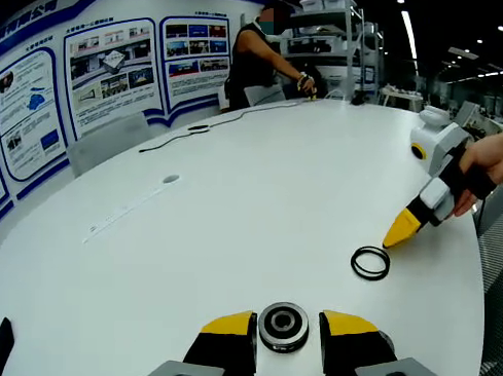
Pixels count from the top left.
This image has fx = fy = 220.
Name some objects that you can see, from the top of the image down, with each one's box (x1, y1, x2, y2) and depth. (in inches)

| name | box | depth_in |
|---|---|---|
| blue white poster | [161, 16, 230, 108] | 71.3 |
| white chair | [244, 84, 286, 106] | 55.7 |
| black rubber ring | [351, 246, 391, 280] | 8.8 |

